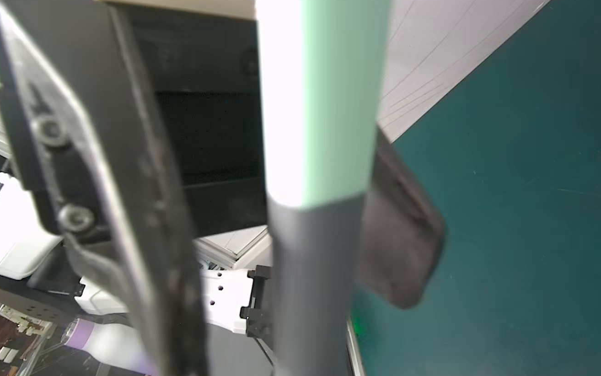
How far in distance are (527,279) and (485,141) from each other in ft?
0.636

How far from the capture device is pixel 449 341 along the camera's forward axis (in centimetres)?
32.8

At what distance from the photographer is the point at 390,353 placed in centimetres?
36.5

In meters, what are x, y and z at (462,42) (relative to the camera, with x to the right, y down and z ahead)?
(0.261, -0.216, 0.517)

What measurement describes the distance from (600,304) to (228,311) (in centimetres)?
35.1

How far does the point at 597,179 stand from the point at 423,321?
22.3 cm

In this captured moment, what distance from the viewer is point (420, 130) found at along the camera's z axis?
1.778 ft

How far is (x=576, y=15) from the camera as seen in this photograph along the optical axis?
0.445 metres

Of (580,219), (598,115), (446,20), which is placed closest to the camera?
(580,219)

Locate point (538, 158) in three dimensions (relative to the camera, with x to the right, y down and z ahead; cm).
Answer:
(28.1, -3.2, 37.3)

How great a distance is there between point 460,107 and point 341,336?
53.9 cm

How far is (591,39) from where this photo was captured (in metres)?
0.409

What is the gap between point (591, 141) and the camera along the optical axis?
342 mm

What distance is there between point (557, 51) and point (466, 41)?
0.124 m

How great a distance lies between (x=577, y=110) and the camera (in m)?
0.371

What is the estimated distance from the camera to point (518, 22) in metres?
0.505

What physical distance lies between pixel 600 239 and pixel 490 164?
0.476 feet

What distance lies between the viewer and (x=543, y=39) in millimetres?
463

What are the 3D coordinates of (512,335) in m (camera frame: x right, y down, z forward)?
(0.205, 0.134, 0.294)

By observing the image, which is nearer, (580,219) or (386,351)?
(580,219)

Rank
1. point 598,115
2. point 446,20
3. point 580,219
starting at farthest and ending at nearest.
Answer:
point 446,20 → point 598,115 → point 580,219
